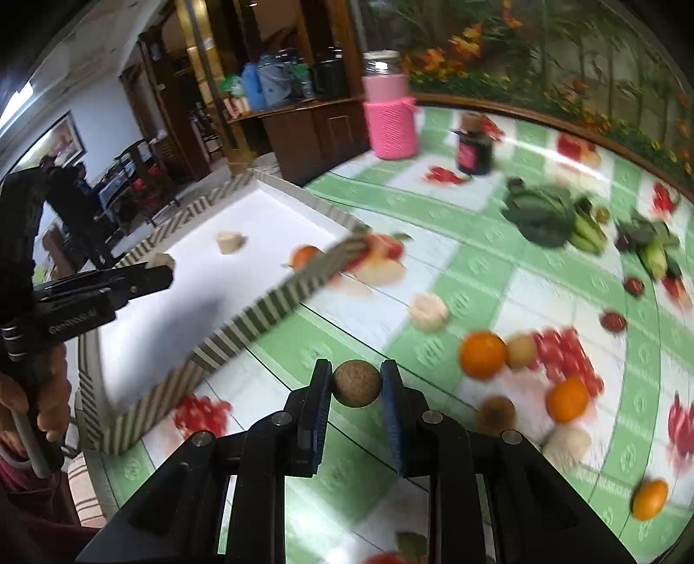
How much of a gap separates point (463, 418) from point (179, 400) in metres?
0.21

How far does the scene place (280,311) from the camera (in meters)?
0.21

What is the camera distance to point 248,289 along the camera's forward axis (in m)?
0.24

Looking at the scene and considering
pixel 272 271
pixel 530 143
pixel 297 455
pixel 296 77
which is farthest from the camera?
pixel 296 77

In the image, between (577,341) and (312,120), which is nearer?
(577,341)

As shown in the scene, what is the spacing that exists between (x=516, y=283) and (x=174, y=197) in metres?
3.43

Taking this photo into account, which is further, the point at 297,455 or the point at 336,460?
the point at 336,460

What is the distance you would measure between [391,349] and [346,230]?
122mm

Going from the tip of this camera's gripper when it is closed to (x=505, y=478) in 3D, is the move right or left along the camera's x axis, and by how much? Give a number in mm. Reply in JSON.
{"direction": "right", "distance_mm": 41}

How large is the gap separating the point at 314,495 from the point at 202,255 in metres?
0.28

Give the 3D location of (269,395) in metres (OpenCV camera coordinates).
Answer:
(-0.061, 0.069, 0.176)

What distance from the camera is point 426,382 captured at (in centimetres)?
16.6

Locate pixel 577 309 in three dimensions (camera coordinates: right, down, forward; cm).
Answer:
(19.4, 0.9, 17.2)

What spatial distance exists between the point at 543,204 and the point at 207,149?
4765 mm

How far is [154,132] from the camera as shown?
249.1 centimetres

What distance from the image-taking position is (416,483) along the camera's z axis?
125mm

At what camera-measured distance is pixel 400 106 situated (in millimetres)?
312

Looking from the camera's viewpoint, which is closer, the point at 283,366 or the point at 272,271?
the point at 283,366

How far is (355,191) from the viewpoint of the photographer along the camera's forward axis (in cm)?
33.6

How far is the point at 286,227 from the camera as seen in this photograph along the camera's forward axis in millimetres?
289

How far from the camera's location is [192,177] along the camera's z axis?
112.87 inches

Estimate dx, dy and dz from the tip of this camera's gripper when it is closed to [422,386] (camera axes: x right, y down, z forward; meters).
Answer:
(0.044, 0.021, 0.036)

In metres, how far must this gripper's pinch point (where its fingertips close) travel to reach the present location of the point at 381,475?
0.07

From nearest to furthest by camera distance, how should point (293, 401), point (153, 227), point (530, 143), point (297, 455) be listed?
point (297, 455), point (293, 401), point (530, 143), point (153, 227)

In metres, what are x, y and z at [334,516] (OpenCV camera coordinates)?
(-0.011, 0.127, 0.117)

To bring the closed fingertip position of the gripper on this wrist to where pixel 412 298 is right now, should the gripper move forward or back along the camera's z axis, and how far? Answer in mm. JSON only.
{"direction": "forward", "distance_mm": 82}

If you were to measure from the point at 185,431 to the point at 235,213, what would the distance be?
0.28m
